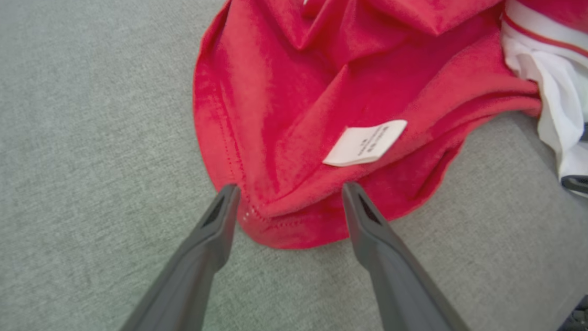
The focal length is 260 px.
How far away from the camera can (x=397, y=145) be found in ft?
0.36

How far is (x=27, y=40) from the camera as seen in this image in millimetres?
158

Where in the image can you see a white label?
(364, 144)

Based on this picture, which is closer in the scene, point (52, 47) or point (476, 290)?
point (476, 290)

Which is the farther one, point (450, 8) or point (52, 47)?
point (52, 47)

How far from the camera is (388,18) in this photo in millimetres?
127

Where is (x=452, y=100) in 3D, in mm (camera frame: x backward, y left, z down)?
(-123, -75, -31)

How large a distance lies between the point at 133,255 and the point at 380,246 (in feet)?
0.31

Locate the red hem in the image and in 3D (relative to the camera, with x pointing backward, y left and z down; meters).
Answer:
(285, 223), at (-0.108, 0.003, 0.024)

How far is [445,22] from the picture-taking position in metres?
0.13

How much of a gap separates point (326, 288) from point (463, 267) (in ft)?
0.22

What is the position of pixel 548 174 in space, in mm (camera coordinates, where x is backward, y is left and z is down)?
(-149, -149, 5)

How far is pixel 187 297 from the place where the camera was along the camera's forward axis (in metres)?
0.06

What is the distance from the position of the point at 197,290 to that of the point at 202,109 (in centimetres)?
9.0

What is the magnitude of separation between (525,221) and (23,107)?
0.904 ft

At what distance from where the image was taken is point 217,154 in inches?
4.67

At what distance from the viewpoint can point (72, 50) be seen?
0.15 meters

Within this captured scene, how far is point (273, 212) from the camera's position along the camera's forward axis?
10.2 cm

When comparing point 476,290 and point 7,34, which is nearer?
point 476,290
